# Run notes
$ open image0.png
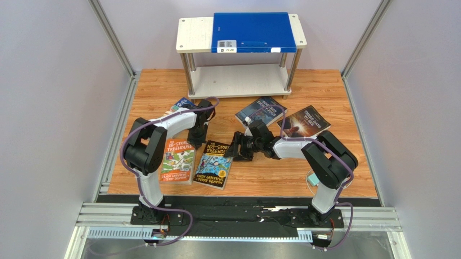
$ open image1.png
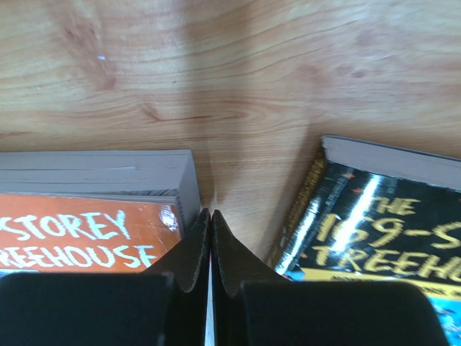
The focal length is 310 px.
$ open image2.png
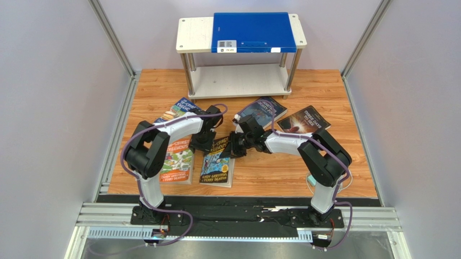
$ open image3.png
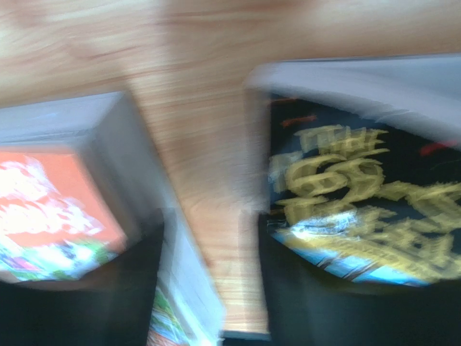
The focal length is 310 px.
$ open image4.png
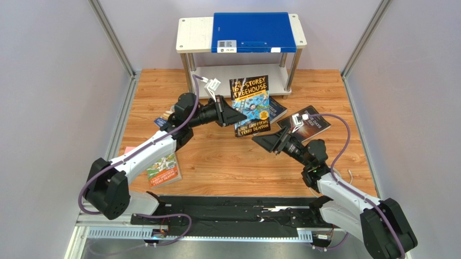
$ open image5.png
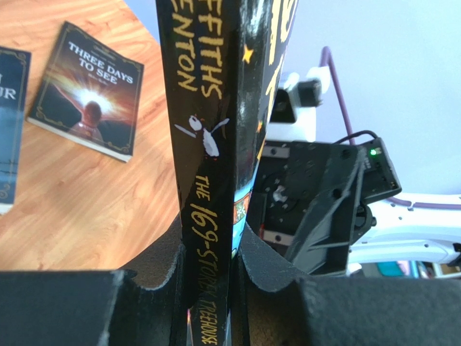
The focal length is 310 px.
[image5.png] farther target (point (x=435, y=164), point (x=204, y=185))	point (x=435, y=164)
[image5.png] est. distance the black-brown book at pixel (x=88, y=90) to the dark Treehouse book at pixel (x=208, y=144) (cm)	46.0
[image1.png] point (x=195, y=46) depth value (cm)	10.4
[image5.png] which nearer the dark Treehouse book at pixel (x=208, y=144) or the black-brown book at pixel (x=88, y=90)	dark Treehouse book
